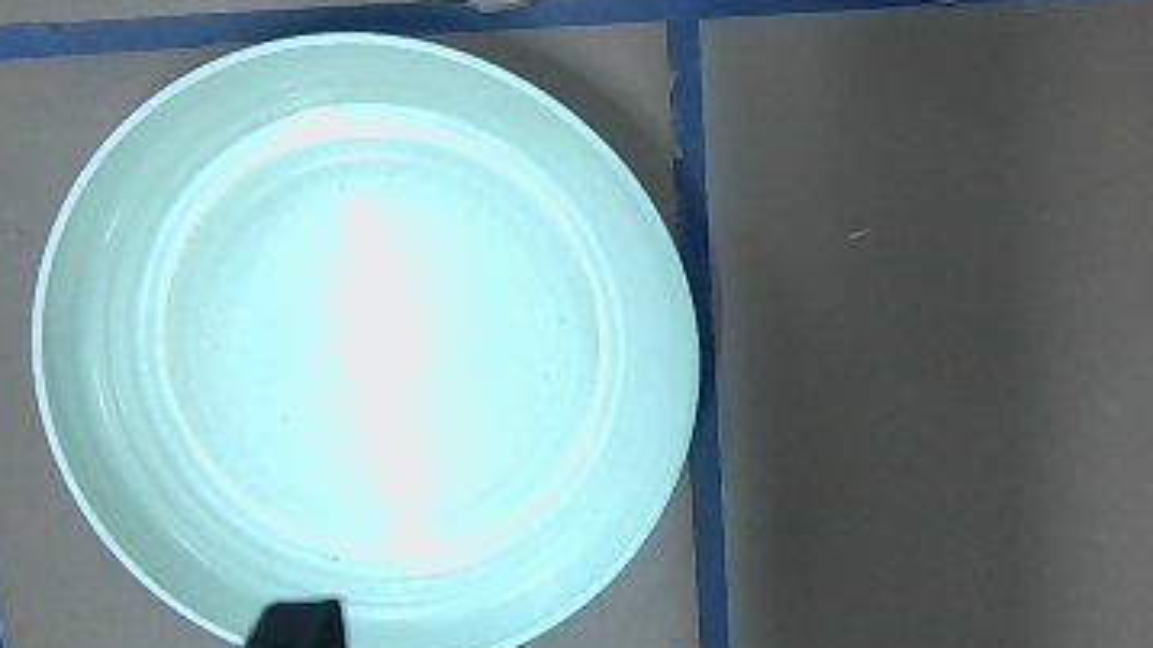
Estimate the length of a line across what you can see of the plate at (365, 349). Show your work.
True size ~ 19.9 cm
Opposite edges: (40, 270), (690, 433)
Size in pixels = sqrt((690 - 40)**2 + (433 - 270)**2) = 670 px
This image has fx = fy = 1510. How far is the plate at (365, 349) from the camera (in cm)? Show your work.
Distance = focal length * true size / size in pixels = 1510 * 19.9 / 670 = 44.8 cm
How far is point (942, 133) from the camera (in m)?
0.460
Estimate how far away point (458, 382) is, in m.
0.469
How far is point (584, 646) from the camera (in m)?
0.496
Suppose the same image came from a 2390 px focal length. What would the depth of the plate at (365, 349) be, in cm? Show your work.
Distance = focal length * true size / size in pixels = 2390 * 19.9 / 670 = 71.0 cm
